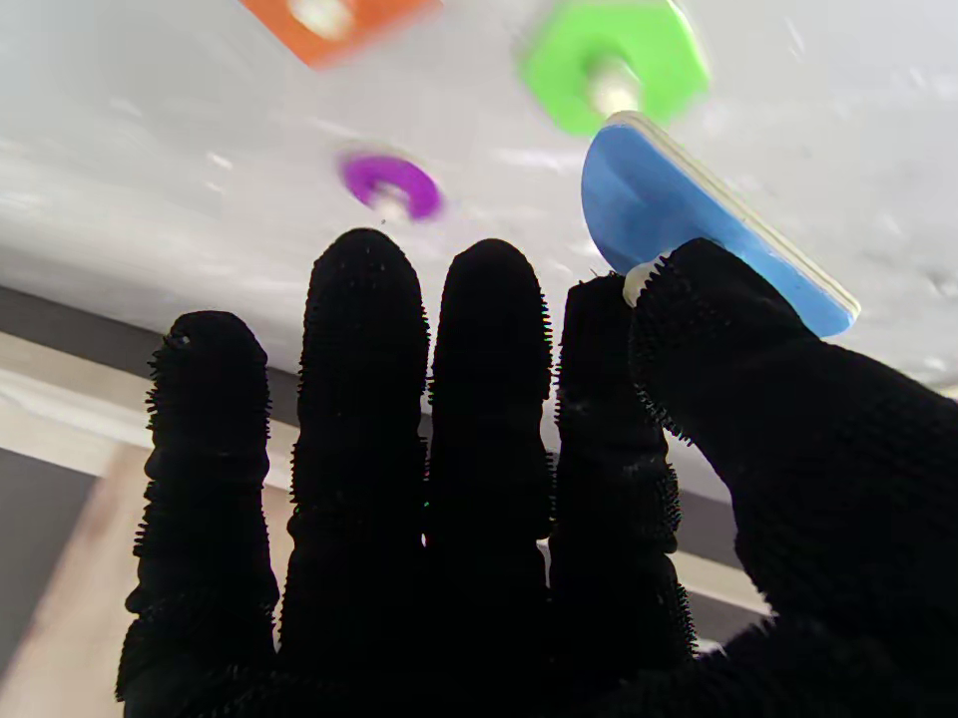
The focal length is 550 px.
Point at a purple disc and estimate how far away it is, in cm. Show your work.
Position in the image: (368, 171)
Edge pixels: (341, 168), (440, 199)
Size in the image = sqrt((440 - 341)^2 + (199 - 168)^2) = 104 px
Real size ≈ 4.1 cm
Depth = focal length * real size / size in the image = 550 * 4.1 / 104 = 21.7 cm
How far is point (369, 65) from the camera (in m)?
0.167
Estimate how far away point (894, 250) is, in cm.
18.8
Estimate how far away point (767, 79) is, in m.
0.140
